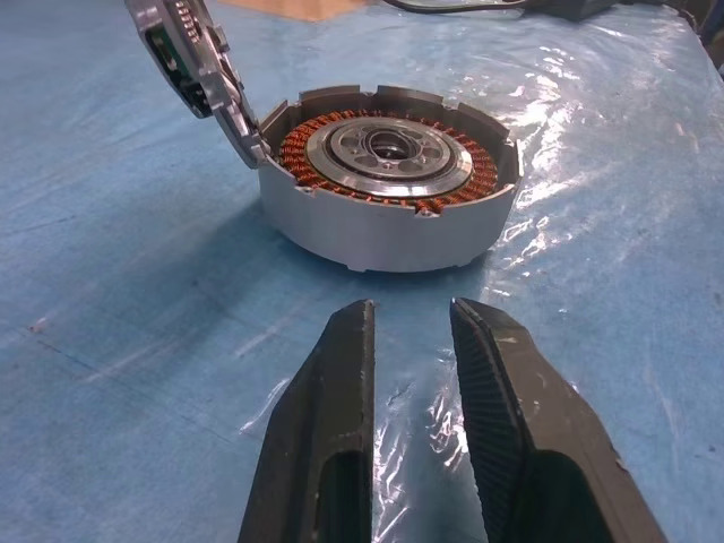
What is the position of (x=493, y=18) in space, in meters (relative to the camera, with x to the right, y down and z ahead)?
(0.140, -0.277, 0.477)

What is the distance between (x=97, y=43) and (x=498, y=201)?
302 millimetres

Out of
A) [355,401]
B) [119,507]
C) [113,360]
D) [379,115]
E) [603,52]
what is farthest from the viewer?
[603,52]

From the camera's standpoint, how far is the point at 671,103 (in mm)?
323

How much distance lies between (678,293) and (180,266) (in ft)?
0.568

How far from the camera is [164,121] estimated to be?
222 mm

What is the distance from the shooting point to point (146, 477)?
3.75 inches

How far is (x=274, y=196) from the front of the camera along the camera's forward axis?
140 millimetres

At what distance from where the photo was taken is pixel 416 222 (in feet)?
0.417

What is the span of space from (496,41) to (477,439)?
422 mm

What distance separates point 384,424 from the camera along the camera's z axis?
110 millimetres

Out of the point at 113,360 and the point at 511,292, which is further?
the point at 511,292

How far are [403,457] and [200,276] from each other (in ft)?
0.274

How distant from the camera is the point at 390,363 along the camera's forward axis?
12.4cm

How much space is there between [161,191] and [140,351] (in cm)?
8.1

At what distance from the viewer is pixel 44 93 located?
0.759 feet

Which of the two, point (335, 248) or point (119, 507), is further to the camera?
point (335, 248)

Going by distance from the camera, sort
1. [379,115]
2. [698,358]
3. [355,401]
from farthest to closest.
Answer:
1. [379,115]
2. [698,358]
3. [355,401]

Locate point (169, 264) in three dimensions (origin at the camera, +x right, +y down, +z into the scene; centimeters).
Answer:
(-6.4, -0.3, 14.5)

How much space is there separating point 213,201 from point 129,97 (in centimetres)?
11.6

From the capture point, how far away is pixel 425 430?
110 millimetres

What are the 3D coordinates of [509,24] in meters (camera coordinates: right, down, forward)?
(0.153, -0.265, 0.466)

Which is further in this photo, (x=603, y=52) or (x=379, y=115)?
(x=603, y=52)
